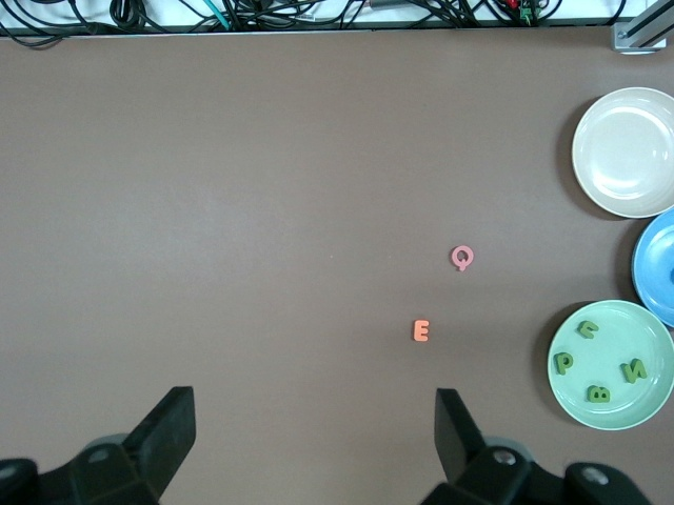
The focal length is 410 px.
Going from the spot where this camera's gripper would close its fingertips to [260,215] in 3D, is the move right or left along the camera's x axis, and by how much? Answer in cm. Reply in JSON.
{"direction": "left", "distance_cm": 11.3}

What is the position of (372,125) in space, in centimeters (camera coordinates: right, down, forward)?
(4.9, -20.4, 63.3)

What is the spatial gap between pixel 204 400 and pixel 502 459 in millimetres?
609

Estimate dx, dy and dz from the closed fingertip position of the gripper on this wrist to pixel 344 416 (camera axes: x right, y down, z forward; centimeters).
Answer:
(1.7, 18.6, 47.0)

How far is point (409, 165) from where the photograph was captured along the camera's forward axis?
63.4cm

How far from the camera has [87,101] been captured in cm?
62.4

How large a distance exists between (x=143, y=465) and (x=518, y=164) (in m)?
0.655

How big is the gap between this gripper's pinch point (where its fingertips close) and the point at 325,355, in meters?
0.478

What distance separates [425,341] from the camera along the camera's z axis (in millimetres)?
635

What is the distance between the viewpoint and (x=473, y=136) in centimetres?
63.6

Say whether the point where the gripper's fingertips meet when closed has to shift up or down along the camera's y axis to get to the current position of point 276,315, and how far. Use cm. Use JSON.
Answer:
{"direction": "down", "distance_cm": 2.8}

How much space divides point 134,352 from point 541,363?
636mm

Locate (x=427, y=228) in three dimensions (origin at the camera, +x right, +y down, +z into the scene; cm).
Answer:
(13.5, -4.4, 63.5)

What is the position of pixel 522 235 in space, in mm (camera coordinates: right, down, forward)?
(286, -34, 638)

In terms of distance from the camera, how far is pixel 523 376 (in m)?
0.638

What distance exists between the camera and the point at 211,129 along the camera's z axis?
62.8 cm

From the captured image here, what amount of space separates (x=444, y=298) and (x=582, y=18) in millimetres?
493

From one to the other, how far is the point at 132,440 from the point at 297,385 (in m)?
0.537

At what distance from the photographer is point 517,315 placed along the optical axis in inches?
25.11

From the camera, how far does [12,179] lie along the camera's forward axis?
2.042 feet

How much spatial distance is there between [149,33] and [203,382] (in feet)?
1.796

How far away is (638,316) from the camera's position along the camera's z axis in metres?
0.621
